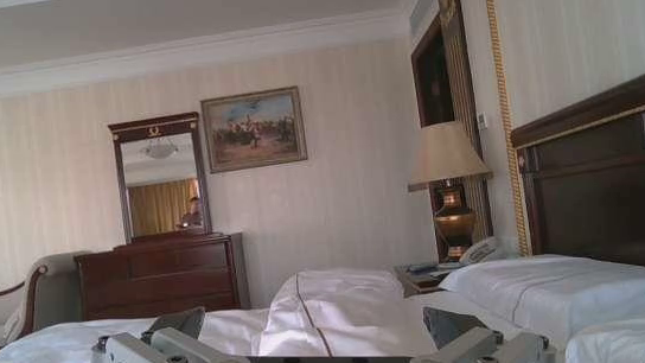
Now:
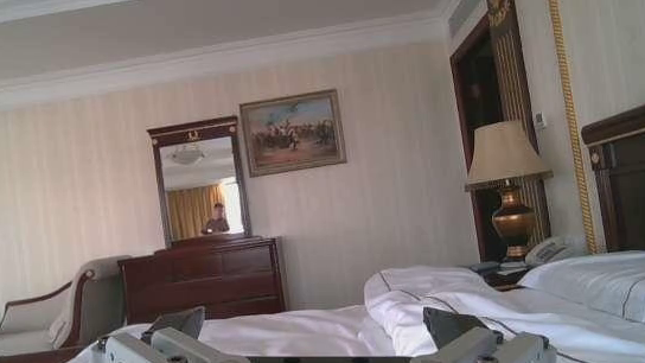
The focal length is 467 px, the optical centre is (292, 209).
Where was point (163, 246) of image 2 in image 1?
[123, 241]
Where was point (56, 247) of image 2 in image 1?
[17, 242]
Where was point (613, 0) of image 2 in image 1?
[536, 4]
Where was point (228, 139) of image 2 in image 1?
[188, 135]
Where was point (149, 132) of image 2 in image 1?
[110, 127]
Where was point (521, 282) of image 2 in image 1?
[441, 285]
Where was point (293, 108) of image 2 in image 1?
[254, 105]
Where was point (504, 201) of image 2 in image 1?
[446, 201]
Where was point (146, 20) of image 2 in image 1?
[101, 16]
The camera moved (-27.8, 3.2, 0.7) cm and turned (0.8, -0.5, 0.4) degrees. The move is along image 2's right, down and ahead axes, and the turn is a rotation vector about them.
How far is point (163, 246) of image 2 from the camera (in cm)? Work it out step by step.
Match in image 1: (123, 241)
Lens distortion: small
With the camera's turn undone = (123, 241) rotated by (-0.8, 0.5, -0.4) degrees = (128, 249)
Shift in x = 128 - 163 = -35 px
Pixels from centre = 128 - 292 = -164 px
Depth = (focal length · move right - pixels from centre · move ahead) / shift = (467 · (-27.8) - (-164) · 0.7) / (-35) = (-12982.6 - (-114.8)) / (-35) = -12867.8 / (-35) = 367.7 cm
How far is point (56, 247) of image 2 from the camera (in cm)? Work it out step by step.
Match in image 1: (17, 242)
Lens distortion: small
With the camera's turn undone = (17, 242) rotated by (-0.8, 0.5, -0.4) degrees = (22, 250)
Shift in x = 22 - 56 = -34 px
Pixels from centre = 22 - 292 = -270 px
Depth = (focal length · move right - pixels from centre · move ahead) / shift = (467 · (-27.8) - (-270) · 0.7) / (-34) = (-12982.6 - (-189)) / (-34) = -12793.6 / (-34) = 376.3 cm
